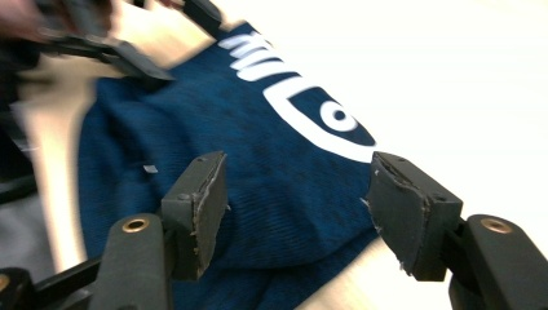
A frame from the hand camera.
> At what distance from the camera does the spot at 400,275 appear?
A) 14.9 centimetres
B) 27.0 centimetres
C) 49.0 centimetres
A)
> At what distance from the camera does the spot at 332,156 appear?
A) 18.6 centimetres
B) 10.4 centimetres
A)
> At what distance from the camera does the spot at 392,266 appear?
A) 33.1 centimetres
B) 15.2 centimetres
B)
> At what distance from the camera does the spot at 515,128 appear?
A) 18.9 centimetres
B) 4.0 centimetres
C) 8.7 centimetres
D) 41.1 centimetres
A)
> At what distance from the camera does the spot at 88,66 appear?
A) 11.8 centimetres
B) 18.8 centimetres
C) 29.8 centimetres
D) 7.5 centimetres
C)
> At what distance from the camera does the spot at 275,134 appear?
A) 33.8 centimetres
B) 19.3 centimetres
C) 6.3 centimetres
D) 11.0 centimetres
B)
